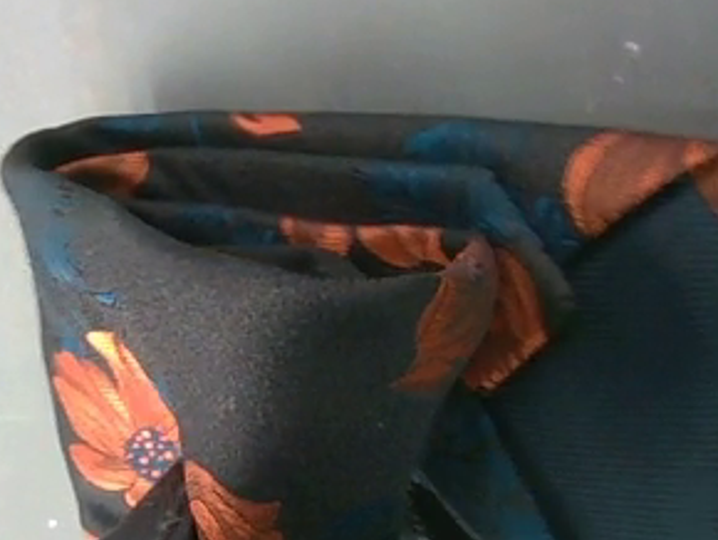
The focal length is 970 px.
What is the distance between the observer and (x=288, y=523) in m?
0.104

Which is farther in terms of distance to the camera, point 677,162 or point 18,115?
point 18,115

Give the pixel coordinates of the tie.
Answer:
(303,355)

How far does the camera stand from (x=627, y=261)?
13.1cm

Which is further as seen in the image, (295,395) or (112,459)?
(112,459)

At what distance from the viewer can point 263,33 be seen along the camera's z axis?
16.1 cm

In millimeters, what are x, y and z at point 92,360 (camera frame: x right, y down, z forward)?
(-37, 13, 133)

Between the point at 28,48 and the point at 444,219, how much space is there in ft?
0.345

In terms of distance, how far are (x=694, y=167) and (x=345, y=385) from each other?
0.053 m

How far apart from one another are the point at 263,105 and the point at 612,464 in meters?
0.081

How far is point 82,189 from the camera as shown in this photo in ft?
0.438

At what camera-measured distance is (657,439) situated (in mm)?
134

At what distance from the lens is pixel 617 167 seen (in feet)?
0.413

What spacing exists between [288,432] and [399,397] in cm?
1.3

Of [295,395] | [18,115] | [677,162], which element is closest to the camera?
[295,395]

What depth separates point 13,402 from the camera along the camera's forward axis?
0.240 metres

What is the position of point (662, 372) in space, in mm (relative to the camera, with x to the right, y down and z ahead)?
(40, 14, 132)

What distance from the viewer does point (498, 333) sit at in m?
0.140
